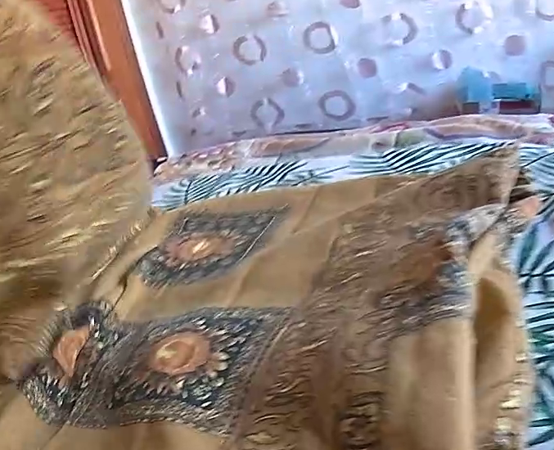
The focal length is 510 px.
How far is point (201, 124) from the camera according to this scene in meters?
2.504

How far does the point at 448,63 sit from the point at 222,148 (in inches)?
40.33

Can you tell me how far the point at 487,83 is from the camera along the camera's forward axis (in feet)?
6.341

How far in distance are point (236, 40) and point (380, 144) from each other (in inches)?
45.44

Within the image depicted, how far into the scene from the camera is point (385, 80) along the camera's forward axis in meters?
2.142

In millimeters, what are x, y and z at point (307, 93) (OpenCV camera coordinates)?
(115, -597, 2278)

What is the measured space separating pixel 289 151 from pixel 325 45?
0.851 meters

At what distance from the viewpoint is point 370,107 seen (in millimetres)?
2211

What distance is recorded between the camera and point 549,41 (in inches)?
71.23

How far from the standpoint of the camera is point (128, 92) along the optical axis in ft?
7.421

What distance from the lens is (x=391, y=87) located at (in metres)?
2.145

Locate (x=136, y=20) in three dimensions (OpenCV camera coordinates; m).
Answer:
(-0.719, -1.037, 2.345)

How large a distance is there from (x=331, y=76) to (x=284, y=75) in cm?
21.4

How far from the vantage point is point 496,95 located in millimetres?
1887

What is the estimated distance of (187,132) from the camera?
2547 millimetres

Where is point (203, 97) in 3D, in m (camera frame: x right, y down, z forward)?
(-0.368, -0.624, 2.434)
